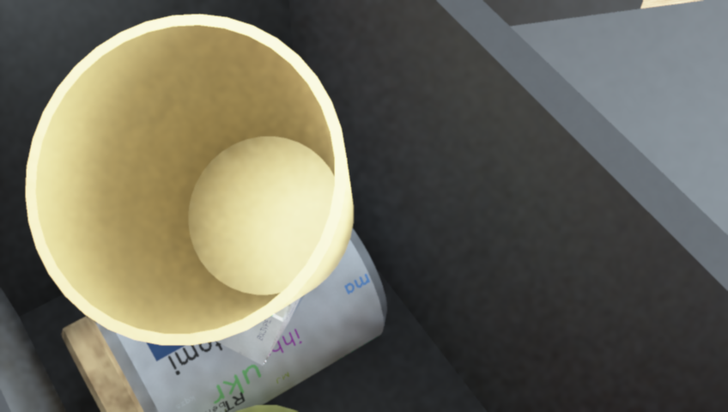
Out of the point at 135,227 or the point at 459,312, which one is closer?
the point at 135,227

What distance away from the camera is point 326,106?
24.7 centimetres

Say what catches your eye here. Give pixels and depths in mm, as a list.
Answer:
- cup (189, 181): 334 mm

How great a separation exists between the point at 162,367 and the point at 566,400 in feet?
0.545

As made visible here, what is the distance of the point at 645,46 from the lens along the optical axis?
606mm

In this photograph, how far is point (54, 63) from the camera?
380 millimetres

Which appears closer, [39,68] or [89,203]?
[89,203]

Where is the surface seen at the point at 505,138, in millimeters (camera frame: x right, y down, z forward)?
(48, -23, 316)

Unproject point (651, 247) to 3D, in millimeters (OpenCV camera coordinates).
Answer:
(84, 12, 271)

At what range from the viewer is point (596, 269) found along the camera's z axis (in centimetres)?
30.4

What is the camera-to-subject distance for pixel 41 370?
43.5 centimetres

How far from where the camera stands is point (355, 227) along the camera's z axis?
1.653 feet

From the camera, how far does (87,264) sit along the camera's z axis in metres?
0.267

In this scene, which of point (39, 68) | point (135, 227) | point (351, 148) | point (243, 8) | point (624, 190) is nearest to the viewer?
point (624, 190)

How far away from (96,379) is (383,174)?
15.5 cm

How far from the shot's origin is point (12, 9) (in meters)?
0.350

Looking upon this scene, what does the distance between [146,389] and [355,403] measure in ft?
0.383

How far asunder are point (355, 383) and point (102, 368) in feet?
0.440
